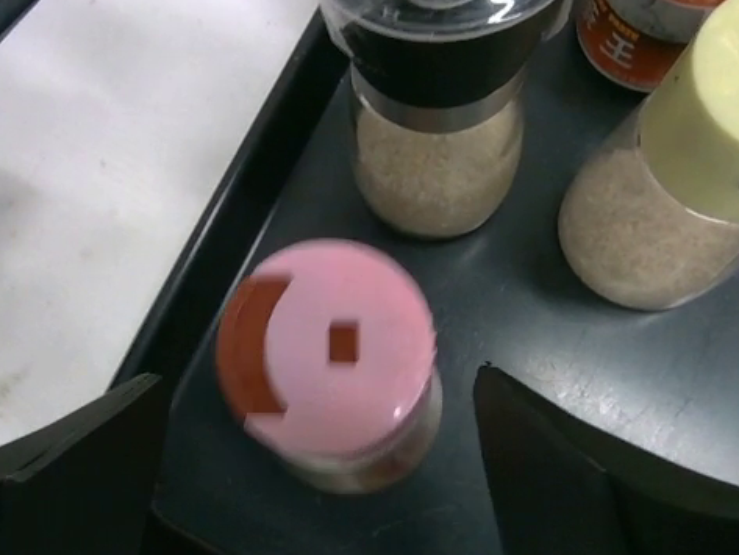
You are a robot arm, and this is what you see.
Find a black tray. Give the pixel, then the depth in cm. Don't guess: give can't see it if it isn't shown.
(525, 316), 23.6 centimeters
Does the spot at pixel (35, 229) fall at a range of less than 10 centimeters from the camera? (Y/N)
N.
For my depth test, please say which of the spot at pixel (114, 53) and the spot at pixel (436, 50) is the farther object.
The spot at pixel (114, 53).
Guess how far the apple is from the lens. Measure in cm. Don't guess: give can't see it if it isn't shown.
can't see it
Is the yellow-capped bottle less than 8 centimeters from the camera? (Y/N)
Don't guess: give can't see it if it isn't shown.
N.
